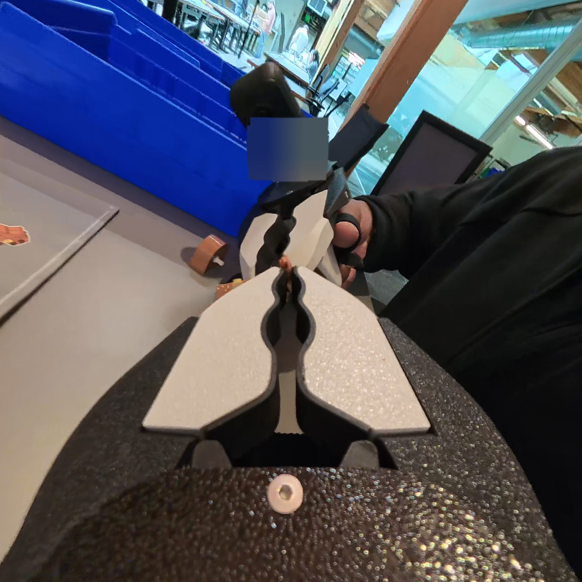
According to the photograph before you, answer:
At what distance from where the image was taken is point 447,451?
0.194 feet

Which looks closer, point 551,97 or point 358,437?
point 358,437

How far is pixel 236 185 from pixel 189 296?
0.433ft

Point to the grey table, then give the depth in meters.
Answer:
[99,323], 0.199 meters

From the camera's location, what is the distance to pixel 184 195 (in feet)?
1.071

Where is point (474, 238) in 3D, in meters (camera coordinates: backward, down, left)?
(-0.344, -0.061, -0.214)

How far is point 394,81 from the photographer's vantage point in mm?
1501

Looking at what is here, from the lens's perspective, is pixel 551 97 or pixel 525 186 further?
pixel 551 97

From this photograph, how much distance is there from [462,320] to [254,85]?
0.914ft

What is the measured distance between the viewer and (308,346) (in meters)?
0.084

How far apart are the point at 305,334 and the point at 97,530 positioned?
70 mm

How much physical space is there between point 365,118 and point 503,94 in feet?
12.179

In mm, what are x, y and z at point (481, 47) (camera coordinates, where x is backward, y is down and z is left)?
(-4038, -3303, -2574)

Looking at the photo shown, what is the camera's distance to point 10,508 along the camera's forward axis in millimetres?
123

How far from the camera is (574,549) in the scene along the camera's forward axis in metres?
0.178

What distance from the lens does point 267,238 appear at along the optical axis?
222 millimetres

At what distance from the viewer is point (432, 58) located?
4.190m

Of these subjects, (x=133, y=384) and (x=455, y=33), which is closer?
(x=133, y=384)
